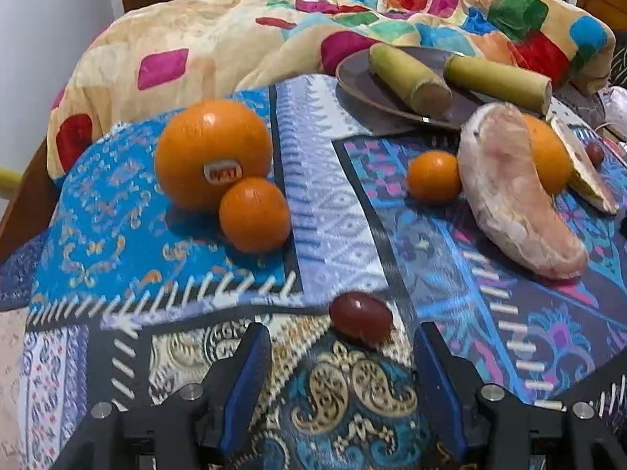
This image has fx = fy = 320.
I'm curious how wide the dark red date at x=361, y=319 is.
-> 0.7 inches
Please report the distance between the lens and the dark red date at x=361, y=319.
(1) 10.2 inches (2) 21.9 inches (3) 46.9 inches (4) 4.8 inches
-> 4
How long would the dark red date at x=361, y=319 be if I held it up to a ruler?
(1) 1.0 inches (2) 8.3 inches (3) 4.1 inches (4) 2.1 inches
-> 1
